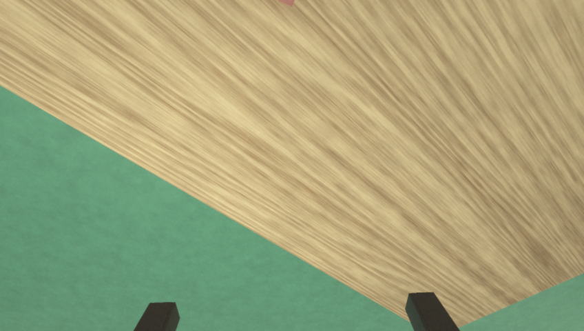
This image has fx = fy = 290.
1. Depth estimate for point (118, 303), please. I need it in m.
1.721
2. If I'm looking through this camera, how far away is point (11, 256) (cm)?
146.9
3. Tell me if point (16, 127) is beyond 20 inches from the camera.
Yep.
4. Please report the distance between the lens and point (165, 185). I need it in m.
1.239
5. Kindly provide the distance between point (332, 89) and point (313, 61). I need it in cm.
3.9
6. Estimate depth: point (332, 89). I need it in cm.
32.6
